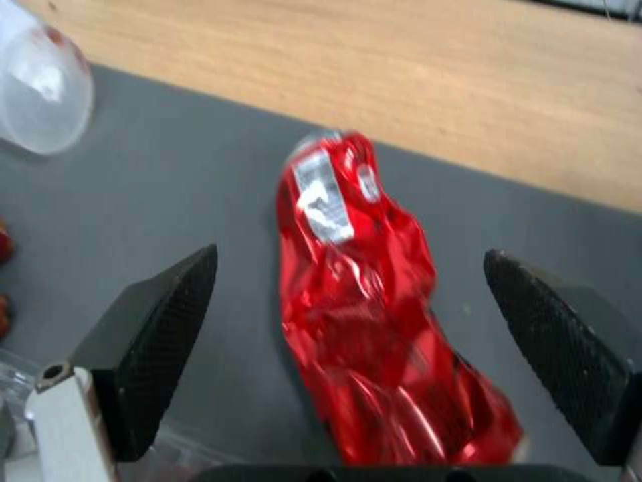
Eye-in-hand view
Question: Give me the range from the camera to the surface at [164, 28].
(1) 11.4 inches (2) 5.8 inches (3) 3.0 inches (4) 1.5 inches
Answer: 1

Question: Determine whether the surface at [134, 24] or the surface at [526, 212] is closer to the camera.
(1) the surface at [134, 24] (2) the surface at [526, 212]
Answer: 2

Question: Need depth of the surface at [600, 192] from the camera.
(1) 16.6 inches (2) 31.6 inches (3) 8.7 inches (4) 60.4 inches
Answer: 3

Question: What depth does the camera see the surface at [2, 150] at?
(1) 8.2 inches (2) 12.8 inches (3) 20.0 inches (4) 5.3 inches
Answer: 1

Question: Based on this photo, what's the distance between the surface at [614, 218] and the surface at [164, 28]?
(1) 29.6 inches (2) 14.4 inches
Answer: 2

